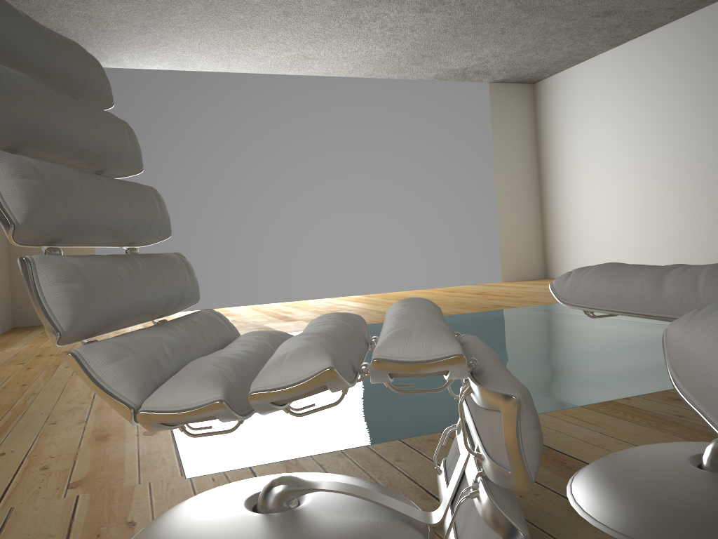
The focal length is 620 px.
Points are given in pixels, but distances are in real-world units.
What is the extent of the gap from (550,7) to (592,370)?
13.0ft

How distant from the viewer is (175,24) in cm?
510

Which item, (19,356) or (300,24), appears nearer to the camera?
(19,356)

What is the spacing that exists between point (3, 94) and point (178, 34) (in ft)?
15.8

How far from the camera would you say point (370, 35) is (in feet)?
18.6

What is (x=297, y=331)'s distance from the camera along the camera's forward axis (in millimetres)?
4037

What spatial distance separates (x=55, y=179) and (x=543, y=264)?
293 inches

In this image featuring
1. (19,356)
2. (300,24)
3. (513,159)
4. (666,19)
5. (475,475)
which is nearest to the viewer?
(475,475)

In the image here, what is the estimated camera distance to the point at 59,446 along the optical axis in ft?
5.78

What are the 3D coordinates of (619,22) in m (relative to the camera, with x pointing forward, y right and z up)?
(5.77, 2.42, 2.11)

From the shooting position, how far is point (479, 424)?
3.05ft

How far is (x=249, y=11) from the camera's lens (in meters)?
4.94

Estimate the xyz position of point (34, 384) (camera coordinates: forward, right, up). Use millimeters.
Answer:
(2745, -1436, -592)

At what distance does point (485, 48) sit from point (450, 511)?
5913 mm

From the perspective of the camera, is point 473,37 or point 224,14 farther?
point 473,37

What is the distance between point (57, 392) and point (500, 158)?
242 inches

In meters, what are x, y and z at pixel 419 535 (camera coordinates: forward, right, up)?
(1.04, 0.10, -0.47)

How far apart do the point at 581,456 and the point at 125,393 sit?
1031 mm

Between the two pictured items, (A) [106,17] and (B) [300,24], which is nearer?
(A) [106,17]

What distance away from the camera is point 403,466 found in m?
1.41

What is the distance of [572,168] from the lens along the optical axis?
7257 millimetres

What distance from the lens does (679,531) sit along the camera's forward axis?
3.17 ft

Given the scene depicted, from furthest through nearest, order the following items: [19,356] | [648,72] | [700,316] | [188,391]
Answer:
[648,72]
[19,356]
[188,391]
[700,316]
